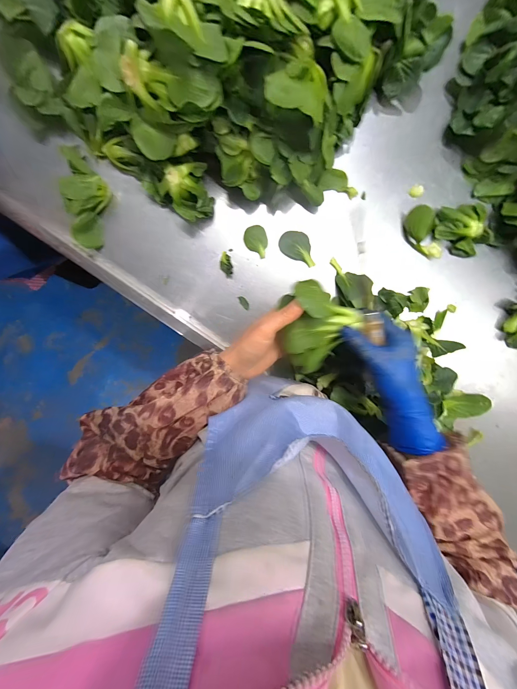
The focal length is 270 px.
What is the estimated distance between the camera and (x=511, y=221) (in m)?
0.400

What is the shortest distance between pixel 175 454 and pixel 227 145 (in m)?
0.388

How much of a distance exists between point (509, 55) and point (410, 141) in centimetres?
11.9

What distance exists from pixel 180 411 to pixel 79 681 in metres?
0.182

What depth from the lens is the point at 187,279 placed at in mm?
432

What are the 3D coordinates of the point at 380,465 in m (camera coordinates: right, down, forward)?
(0.118, 0.118, 0.259)

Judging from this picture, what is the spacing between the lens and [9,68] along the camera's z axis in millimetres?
362

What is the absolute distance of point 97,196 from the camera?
0.382 meters

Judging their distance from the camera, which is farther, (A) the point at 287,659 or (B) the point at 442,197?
(B) the point at 442,197

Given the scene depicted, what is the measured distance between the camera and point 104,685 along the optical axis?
0.121 meters

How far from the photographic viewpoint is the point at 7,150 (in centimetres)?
40.7

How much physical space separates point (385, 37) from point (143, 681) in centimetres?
59.6

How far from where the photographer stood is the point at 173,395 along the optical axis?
28.9 cm

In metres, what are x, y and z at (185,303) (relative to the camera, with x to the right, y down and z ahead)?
(-0.119, -0.068, 0.434)

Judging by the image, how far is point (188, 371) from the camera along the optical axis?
1.030 ft

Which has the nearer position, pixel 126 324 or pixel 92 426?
pixel 92 426

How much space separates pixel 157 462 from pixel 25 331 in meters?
1.387

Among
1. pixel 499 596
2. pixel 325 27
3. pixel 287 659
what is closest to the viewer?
pixel 287 659

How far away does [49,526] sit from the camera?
0.218 m

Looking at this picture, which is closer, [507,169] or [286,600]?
[286,600]

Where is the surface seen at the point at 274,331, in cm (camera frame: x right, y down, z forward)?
(1.7, -1.5, 29.0)

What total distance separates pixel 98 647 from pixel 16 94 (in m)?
0.588

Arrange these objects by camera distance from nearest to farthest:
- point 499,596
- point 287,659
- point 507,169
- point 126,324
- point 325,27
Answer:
point 287,659 < point 499,596 < point 325,27 < point 507,169 < point 126,324
